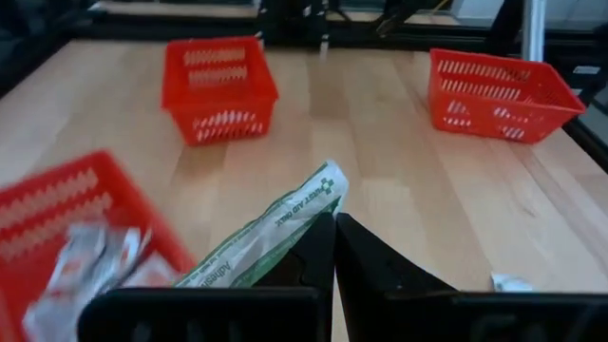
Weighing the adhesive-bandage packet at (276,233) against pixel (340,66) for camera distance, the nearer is the adhesive-bandage packet at (276,233).
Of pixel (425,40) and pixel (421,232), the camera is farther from pixel (425,40).
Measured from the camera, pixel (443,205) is 30.1 cm away.
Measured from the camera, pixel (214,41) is 39.0 cm away.
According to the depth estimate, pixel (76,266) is 22.1 cm from the camera.
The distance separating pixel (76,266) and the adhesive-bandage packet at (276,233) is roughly 19.7 cm.
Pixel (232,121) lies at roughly 32.7 cm from the camera.
